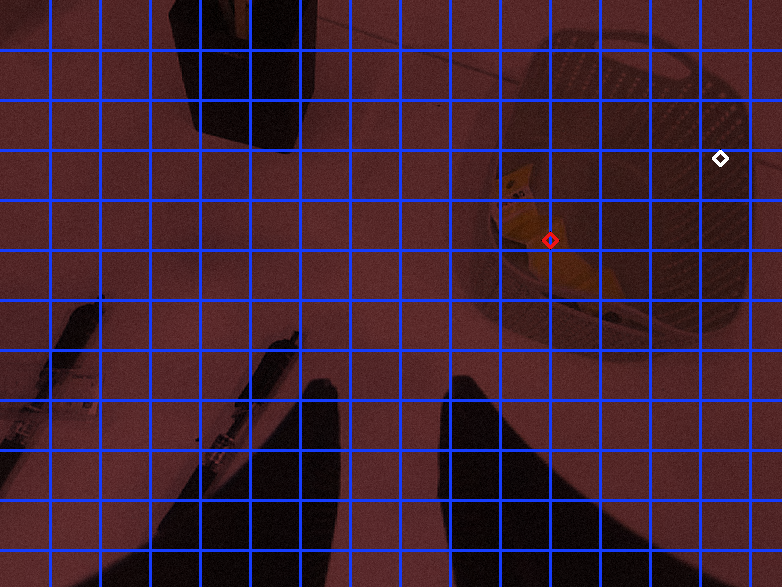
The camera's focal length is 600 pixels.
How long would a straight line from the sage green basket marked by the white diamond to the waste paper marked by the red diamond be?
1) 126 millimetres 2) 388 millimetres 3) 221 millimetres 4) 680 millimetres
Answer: 1)
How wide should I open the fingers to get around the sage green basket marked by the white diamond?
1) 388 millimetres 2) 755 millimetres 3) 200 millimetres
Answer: 3)
